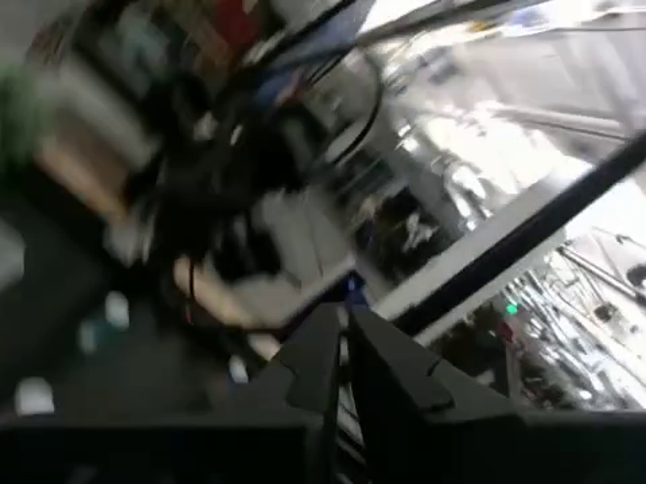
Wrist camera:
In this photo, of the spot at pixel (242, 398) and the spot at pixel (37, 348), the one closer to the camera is the spot at pixel (242, 398).
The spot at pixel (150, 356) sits 0.55m from the camera.
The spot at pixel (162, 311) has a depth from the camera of 0.63m.
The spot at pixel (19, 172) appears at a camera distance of 0.57m.
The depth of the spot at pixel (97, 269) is 0.57m.
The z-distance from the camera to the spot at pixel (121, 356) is 0.51m.
